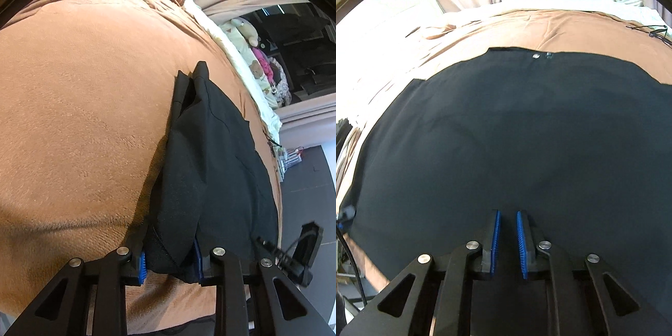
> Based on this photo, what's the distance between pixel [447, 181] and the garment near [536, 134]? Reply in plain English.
roughly 10 cm
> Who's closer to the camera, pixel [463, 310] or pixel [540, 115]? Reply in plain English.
The nearer one is pixel [463, 310].
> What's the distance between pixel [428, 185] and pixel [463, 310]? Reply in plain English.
Roughly 15 cm in a straight line.
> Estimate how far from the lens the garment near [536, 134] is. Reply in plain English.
Depth: 16 cm.
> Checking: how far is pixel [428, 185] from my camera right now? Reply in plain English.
That's 16 cm.
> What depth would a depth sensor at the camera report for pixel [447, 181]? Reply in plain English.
Roughly 16 cm from the viewpoint.
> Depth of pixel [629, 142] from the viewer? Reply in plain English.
Roughly 13 cm from the viewpoint.
